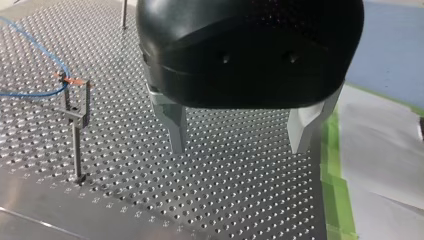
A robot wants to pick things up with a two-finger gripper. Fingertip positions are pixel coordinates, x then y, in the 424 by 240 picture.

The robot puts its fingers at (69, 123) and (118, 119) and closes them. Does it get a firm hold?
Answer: No

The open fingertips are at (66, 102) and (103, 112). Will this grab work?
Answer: Yes

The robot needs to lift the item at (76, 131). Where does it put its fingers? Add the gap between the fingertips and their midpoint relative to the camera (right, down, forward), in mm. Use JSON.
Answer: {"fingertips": [[53, 115], [107, 105]], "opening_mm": 61, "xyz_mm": [-160, -23, 366]}

